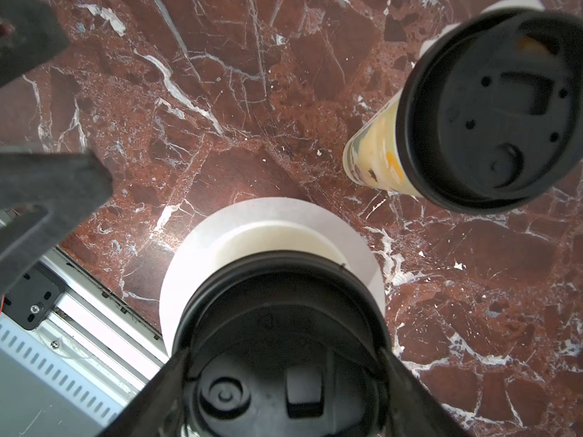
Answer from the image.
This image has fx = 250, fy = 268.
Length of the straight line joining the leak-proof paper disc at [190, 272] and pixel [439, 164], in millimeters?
Looks like 132mm.
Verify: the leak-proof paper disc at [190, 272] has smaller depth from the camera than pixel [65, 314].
yes
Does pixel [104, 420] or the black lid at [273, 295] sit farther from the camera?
Pixel [104, 420] is further.
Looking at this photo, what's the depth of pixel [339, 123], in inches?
The depth is 11.4in.
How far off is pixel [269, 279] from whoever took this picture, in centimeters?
Depth: 9.0cm.
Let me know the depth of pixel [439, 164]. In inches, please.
Somewhere near 4.7in.
